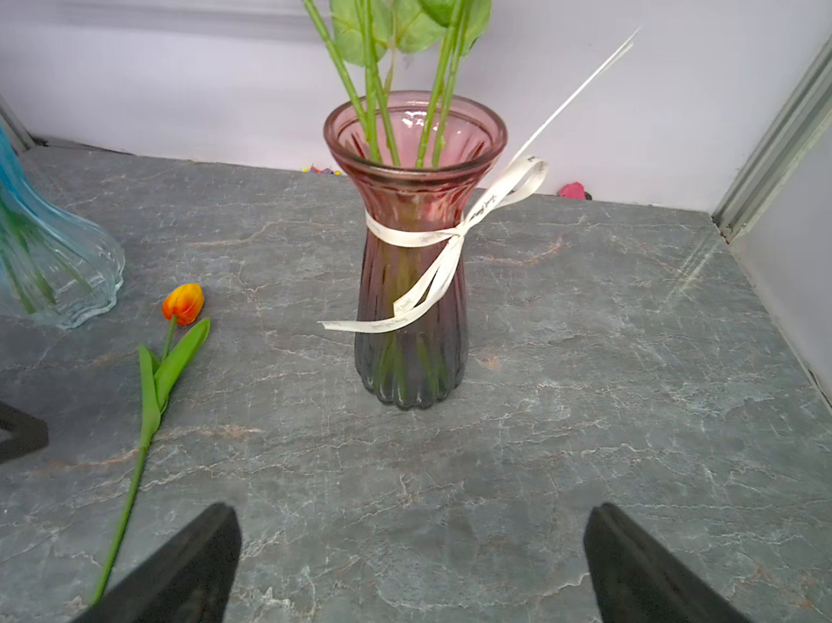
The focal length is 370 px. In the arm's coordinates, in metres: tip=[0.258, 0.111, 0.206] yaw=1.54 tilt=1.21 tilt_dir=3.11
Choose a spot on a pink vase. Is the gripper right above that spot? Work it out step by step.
Pink vase: at (411, 360)
Where the gripper would land: (407, 622)
Gap right in the image ≈ 0.001 m
Gap up in the image ≈ 0.144 m
Image right, in the arm's axes = (cos(yaw), sin(yaw)) = (cos(1.54), sin(1.54)) = (0.031, 1.000)
Image up, in the arm's axes = (-sin(yaw), cos(yaw)) = (-1.000, 0.031)
Move = gap right · image right + gap up · image up = 0.001 · (0.031, 1.000) + 0.144 · (-1.000, 0.031) = (-0.144, 0.005) m
New position = tip + move = (0.258, 0.111) + (-0.144, 0.005) = (0.114, 0.116) m
Length of the move = √((-0.144)² + 0.005²) = 0.144 m
Lined up (within 0.02 m)? 0.144 ≥ 0.02, so no
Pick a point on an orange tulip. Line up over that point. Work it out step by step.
Orange tulip: at (185, 301)
Where the gripper would land: (407, 622)
Gap right in the image ≈ -0.238 m
Gap up in the image ≈ 0.245 m
Image right, in the arm's axes = (cos(yaw), sin(yaw)) = (cos(1.54), sin(1.54)) = (0.031, 1.000)
Image up, in the arm's axes = (-sin(yaw), cos(yaw)) = (-1.000, 0.031)
Move = gap right · image right + gap up · image up = -0.238 · (0.031, 1.000) + 0.245 · (-1.000, 0.031) = (-0.252, -0.230) m
New position = tip + move = (0.258, 0.111) + (-0.252, -0.230) = (0.006, -0.119) m
Length of the move = √((-0.252)² + (-0.230)²) = 0.341 m
Lined up before moving (within 0.02 m)? 0.341 ≥ 0.02, so no
